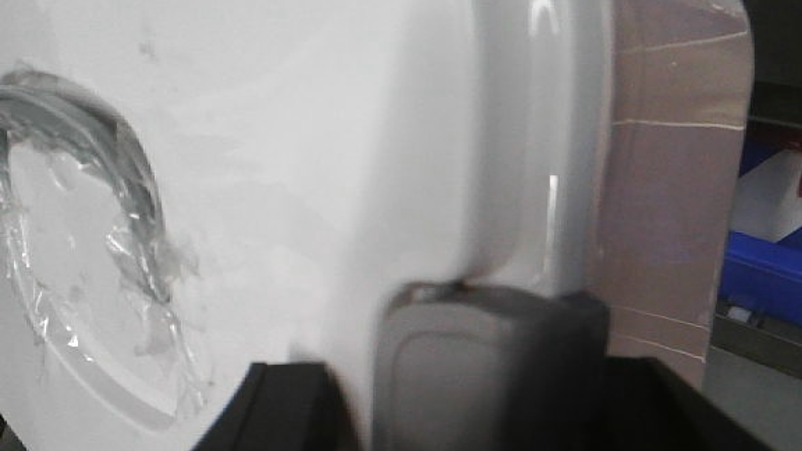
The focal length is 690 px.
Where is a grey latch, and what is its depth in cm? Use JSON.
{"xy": [474, 396], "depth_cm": 8.5}
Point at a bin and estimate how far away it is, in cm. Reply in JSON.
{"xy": [251, 75], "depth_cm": 11.1}
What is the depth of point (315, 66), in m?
0.10
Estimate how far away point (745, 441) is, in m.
0.08
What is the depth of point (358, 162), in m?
0.10
